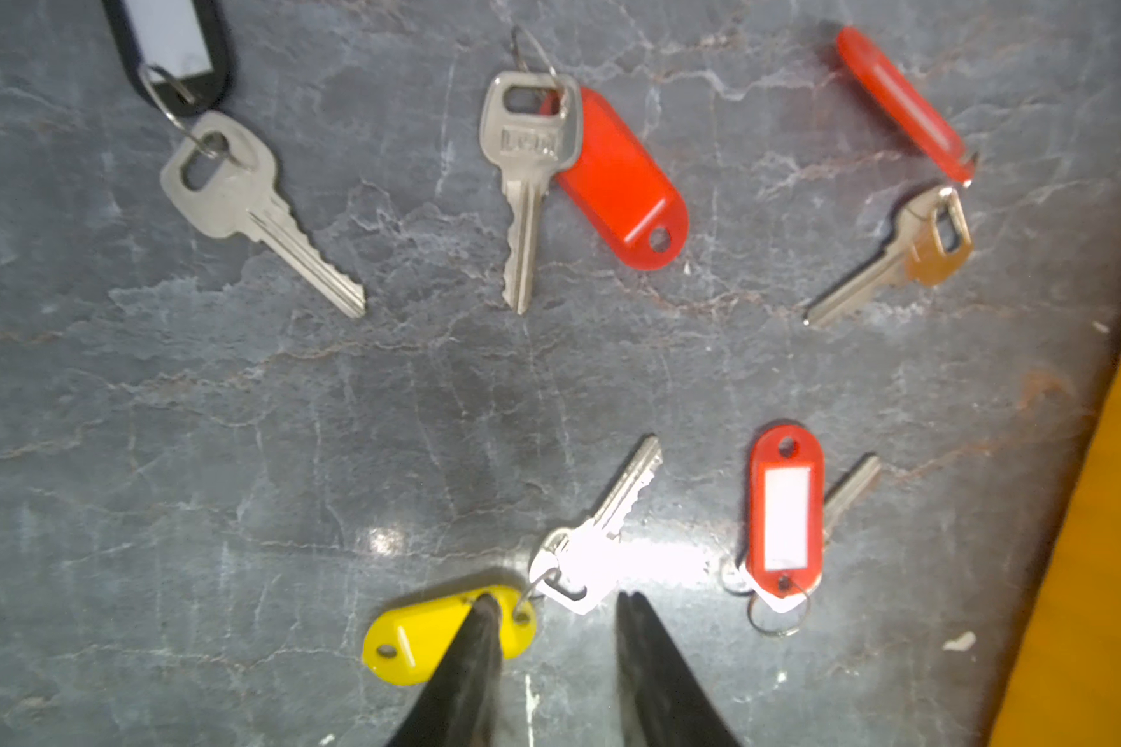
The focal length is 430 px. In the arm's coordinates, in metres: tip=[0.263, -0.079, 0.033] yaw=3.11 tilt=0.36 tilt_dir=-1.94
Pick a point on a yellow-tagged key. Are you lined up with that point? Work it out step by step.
Yellow-tagged key: pixel (410, 634)
Going straight down, the gripper lands at: (545, 542)
Gap right in the image ≈ -0.037 m
Gap up in the image ≈ -0.021 m
Image right, in the arm's axes = (cos(yaw), sin(yaw)) = (cos(3.11), sin(3.11)) = (-1.000, 0.032)
Image up, in the arm's axes = (-sin(yaw), cos(yaw)) = (-0.032, -1.000)
Move = gap right × image right + gap up × image up = -0.037 × (-1.000, 0.032) + (-0.021) × (-0.032, -1.000) = (0.038, 0.020) m
Target = tip + move = (0.263, -0.079) + (0.038, 0.020) = (0.301, -0.059) m
Length of the move = √(0.038² + 0.020²) = 0.043 m
Lined up (within 0.02 m)? 0.043 ≥ 0.02, so no
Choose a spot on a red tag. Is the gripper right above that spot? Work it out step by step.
Red tag: pixel (784, 565)
Going straight down, the gripper lands at: (545, 542)
Gap right in the image ≈ 0.072 m
Gap up in the image ≈ -0.010 m
Image right, in the arm's axes = (cos(yaw), sin(yaw)) = (cos(3.11), sin(3.11)) = (-1.000, 0.032)
Image up, in the arm's axes = (-sin(yaw), cos(yaw)) = (-0.032, -1.000)
Move = gap right × image right + gap up × image up = 0.072 × (-1.000, 0.032) + (-0.010) × (-0.032, -1.000) = (-0.072, 0.012) m
Target = tip + move = (0.263, -0.079) + (-0.072, 0.012) = (0.191, -0.067) m
Length of the move = √((-0.072)² + 0.012²) = 0.073 m
Lined up (within 0.02 m)? 0.073 ≥ 0.02, so no
